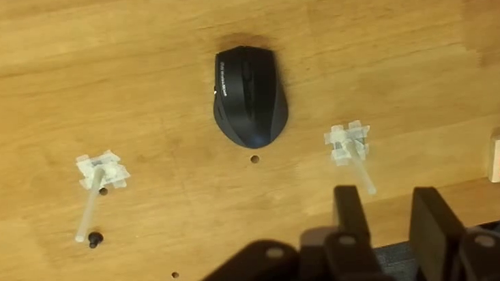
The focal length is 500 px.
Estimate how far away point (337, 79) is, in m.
0.49
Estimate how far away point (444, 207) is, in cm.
14.9
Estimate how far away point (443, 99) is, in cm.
51.6
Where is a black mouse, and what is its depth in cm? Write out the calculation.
Pixel: (250, 93)
Opposite edges: (250, 47), (250, 147)
Apparent span = 147 - 47 = 100 px
True span ≈ 9.5 cm
Depth = focal length × true span / apparent span = 500 × 9.5 / 100 = 47.5 cm
